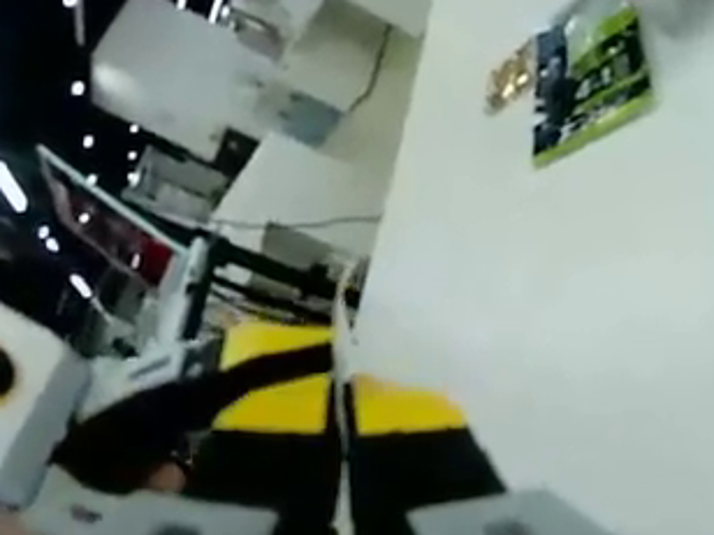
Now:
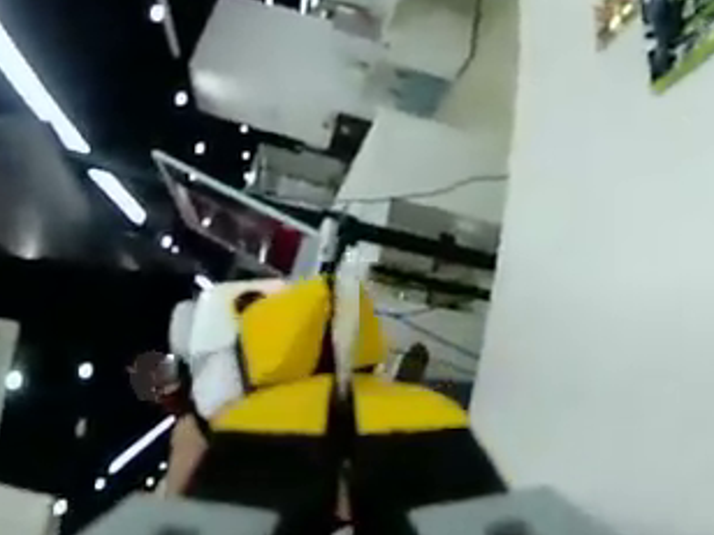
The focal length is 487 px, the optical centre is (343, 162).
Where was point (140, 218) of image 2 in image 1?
[21, 206]
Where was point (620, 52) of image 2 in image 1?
[508, 119]
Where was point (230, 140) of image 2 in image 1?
[119, 137]
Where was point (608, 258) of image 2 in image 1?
[467, 316]
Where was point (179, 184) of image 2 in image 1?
[59, 182]
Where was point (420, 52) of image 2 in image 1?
[318, 79]
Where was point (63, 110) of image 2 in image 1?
out of view
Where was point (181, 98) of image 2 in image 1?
[78, 88]
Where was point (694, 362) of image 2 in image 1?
[541, 426]
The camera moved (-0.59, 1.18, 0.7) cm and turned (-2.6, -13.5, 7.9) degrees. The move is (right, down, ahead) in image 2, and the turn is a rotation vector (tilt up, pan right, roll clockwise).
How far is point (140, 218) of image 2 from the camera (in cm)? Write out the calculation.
Match in image 1: (21, 206)
Lens distortion: too large to triangulate
Estimated depth ≈ 440.8 cm
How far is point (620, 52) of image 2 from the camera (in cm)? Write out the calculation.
Match in image 1: (508, 119)
Lens distortion: too large to triangulate
Estimated depth ≈ 35.6 cm
